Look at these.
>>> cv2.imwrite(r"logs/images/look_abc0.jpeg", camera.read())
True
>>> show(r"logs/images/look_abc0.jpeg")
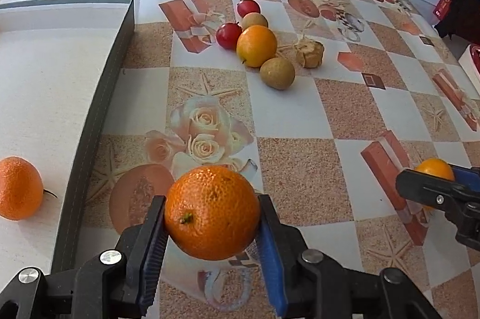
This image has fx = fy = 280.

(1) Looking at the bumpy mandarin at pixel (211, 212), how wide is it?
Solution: 3.6 cm
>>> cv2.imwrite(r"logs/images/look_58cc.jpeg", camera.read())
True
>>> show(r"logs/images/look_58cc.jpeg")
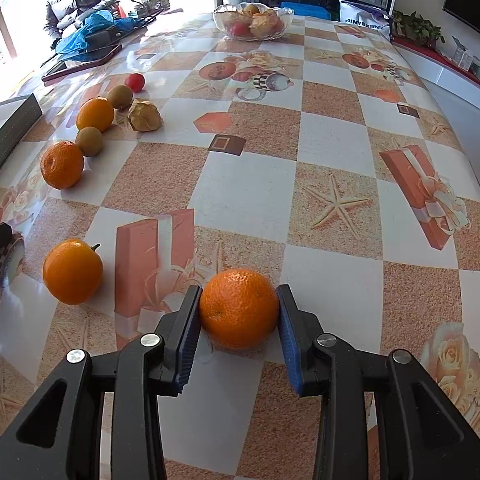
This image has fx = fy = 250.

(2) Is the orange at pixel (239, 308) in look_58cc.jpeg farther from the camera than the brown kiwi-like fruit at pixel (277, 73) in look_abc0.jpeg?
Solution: No
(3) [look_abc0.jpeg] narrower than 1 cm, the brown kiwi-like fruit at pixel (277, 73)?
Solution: No
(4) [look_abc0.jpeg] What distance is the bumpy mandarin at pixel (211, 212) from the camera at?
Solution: 9.5 cm
